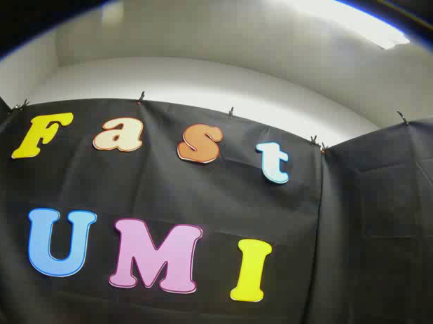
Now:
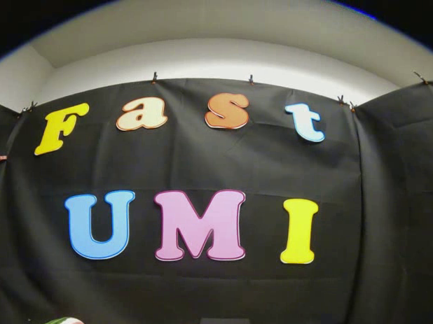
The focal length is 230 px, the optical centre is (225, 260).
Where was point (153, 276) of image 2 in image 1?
[105, 300]
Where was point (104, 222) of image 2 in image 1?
[64, 240]
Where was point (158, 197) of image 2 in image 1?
[119, 223]
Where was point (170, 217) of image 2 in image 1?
[127, 245]
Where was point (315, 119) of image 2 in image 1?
[283, 159]
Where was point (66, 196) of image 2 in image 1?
[31, 207]
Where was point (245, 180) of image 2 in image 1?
[205, 216]
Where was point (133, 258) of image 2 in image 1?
[87, 280]
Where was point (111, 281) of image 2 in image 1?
[63, 299]
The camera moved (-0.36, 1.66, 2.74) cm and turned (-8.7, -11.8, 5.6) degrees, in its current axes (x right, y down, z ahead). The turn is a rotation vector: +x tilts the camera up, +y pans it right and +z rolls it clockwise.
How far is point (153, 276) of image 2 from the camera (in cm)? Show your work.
Match in image 1: (105, 300)
Lens distortion: too large to triangulate
Estimated depth ≈ 89.0 cm
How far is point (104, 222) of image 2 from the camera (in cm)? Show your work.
Match in image 1: (64, 240)
Lens distortion: too large to triangulate
Estimated depth ≈ 83.9 cm
